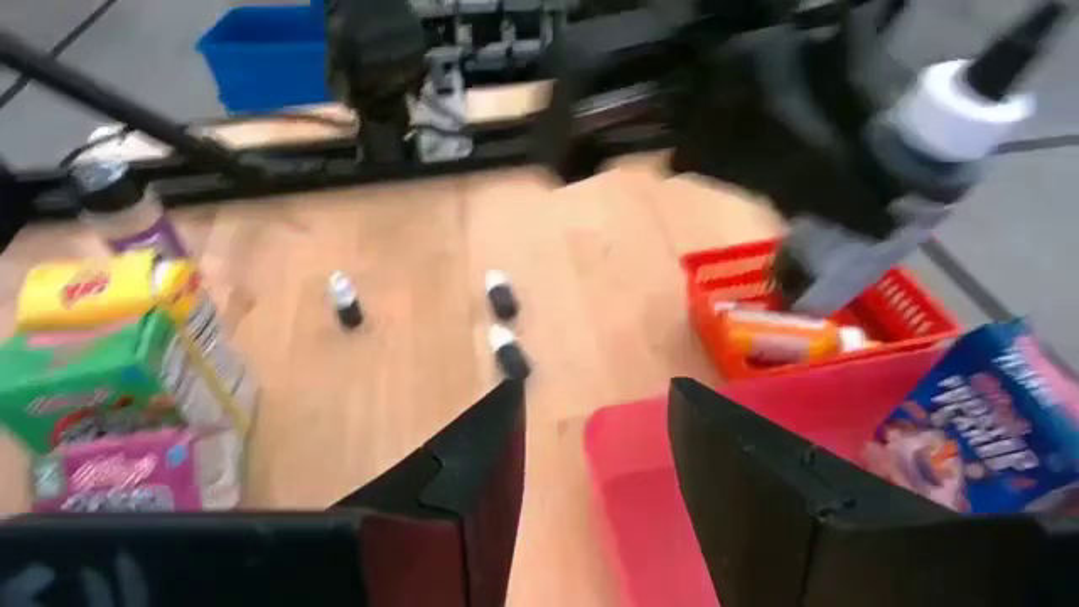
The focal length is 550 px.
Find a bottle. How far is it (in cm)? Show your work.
Position in the image: (125, 216)
Endpoints: (101, 237), (152, 192)
Size in pixels = √((152 - 101)² + (237 - 192)²) = 68 px
True size ≈ 4.7 cm
Distance = focal length · true size / size in pixels = 550 · 4.7 / 68 = 38.0 cm
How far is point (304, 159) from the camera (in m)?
0.562
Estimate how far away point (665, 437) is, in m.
0.327
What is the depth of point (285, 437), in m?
0.366
